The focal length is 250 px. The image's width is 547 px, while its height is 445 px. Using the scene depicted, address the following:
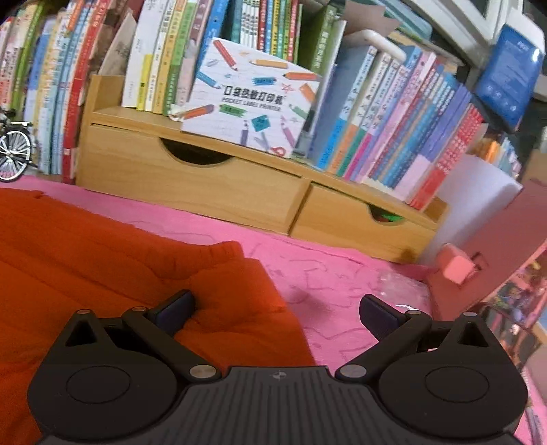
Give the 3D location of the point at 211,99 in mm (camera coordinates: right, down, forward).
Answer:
(-59, -119, 197)

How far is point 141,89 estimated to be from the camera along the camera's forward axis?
0.225 metres

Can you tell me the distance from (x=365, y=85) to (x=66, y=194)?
0.337m

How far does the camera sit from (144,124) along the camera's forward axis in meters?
0.198

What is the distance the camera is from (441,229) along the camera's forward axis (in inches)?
13.32

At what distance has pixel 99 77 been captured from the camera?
0.161 metres

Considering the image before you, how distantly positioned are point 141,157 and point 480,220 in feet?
1.399

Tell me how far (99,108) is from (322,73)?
0.806 feet

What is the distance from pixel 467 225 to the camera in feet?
0.991

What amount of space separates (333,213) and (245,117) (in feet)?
0.460

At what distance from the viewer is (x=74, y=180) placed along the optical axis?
7.91 inches

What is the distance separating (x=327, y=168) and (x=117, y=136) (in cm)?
22.3

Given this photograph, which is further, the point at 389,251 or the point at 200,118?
the point at 389,251

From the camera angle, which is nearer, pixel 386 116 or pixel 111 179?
pixel 111 179

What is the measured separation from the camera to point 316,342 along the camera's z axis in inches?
7.09

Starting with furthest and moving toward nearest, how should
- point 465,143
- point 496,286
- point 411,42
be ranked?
point 465,143 > point 411,42 > point 496,286

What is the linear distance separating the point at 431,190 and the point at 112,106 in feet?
1.477

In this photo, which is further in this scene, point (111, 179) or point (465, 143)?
point (465, 143)

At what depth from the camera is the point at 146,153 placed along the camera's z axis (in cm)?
20.3

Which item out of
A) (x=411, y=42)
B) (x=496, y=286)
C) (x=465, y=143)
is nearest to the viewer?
(x=496, y=286)

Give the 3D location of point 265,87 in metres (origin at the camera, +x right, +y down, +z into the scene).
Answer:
(-0.012, -0.134, 0.204)

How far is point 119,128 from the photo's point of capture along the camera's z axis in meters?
0.188

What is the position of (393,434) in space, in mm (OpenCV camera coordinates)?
(22, 38, 34)
